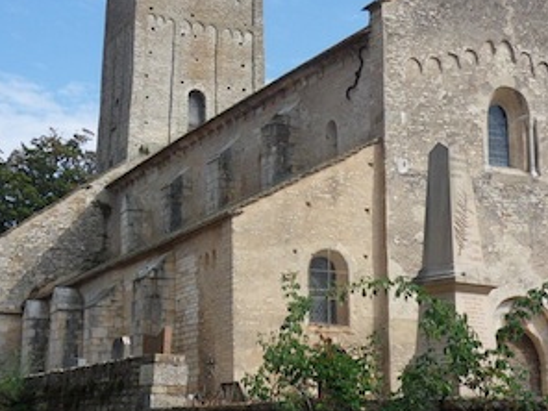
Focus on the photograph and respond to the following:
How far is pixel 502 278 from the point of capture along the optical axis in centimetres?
2379

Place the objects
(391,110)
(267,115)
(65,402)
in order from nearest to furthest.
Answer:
1. (65,402)
2. (391,110)
3. (267,115)

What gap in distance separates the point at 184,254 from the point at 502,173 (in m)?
7.70

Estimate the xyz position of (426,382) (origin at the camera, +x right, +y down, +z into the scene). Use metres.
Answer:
(1.63, 1.88, 11.18)

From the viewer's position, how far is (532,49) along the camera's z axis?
25608mm

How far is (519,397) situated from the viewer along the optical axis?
11.0 m

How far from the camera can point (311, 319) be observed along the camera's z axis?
71.8 feet

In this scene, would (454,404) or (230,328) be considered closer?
(454,404)

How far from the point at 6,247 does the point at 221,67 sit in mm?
12349

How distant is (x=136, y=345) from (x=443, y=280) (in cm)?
1129

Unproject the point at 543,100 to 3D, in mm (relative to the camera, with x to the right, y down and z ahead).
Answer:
(6633, -2576, 25558)

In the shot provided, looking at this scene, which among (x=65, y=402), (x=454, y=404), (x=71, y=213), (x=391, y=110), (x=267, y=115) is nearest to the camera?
(x=454, y=404)

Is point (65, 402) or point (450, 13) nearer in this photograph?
point (65, 402)

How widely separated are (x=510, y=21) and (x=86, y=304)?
1339 centimetres

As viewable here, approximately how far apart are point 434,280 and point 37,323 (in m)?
19.3

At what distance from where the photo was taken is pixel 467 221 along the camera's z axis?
589 inches

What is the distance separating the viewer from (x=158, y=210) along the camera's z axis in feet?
110

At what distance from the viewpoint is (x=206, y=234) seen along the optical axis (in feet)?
74.4

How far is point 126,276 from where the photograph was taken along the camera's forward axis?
2672 centimetres

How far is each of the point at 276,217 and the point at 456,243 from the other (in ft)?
24.7

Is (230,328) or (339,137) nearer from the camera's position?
(230,328)

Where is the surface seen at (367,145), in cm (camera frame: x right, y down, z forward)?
(205, -132, 2287)

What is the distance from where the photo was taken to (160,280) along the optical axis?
23.7 metres
